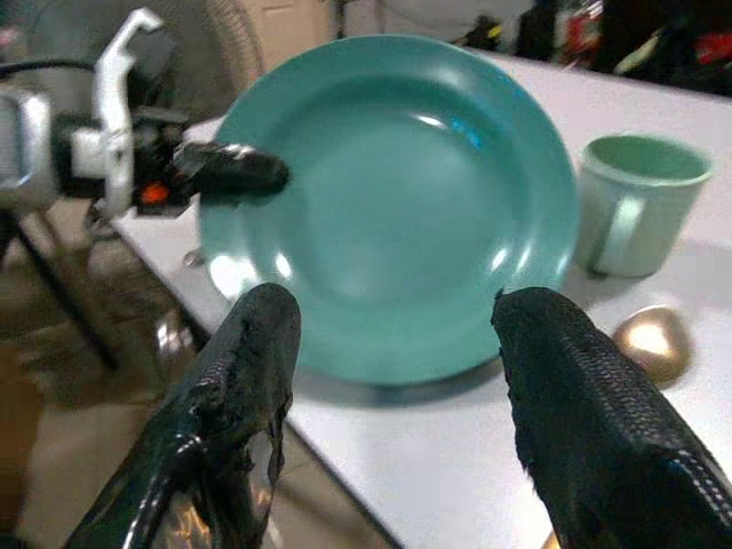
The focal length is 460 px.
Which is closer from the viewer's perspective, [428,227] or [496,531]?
[496,531]

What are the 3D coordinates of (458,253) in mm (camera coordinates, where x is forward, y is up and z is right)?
(292, 12, 57)

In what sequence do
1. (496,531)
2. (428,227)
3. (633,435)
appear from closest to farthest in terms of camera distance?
1. (633,435)
2. (496,531)
3. (428,227)

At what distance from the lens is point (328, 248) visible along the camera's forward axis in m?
0.295

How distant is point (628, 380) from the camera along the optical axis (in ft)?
0.209

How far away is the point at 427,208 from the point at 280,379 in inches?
8.95

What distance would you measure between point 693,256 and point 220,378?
1.343 feet

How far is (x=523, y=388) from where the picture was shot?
8.5cm

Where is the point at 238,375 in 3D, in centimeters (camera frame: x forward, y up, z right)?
(6.7, -1.5, -1.9)

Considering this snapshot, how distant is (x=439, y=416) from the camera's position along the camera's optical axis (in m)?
0.260

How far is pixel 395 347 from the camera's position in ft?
0.880

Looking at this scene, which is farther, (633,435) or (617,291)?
(617,291)

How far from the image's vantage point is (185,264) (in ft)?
1.226

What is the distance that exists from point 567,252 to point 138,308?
0.833m

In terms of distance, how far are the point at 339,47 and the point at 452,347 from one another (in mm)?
203

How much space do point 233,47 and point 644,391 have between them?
1014 mm

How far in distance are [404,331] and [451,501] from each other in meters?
0.093

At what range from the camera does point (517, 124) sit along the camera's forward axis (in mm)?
293

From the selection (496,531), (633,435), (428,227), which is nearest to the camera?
(633,435)

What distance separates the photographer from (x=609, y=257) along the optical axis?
12.60 inches

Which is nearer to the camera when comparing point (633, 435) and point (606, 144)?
point (633, 435)

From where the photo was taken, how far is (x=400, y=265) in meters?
0.290

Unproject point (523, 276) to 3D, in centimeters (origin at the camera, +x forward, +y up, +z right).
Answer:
(28.0, -0.2, 9.4)
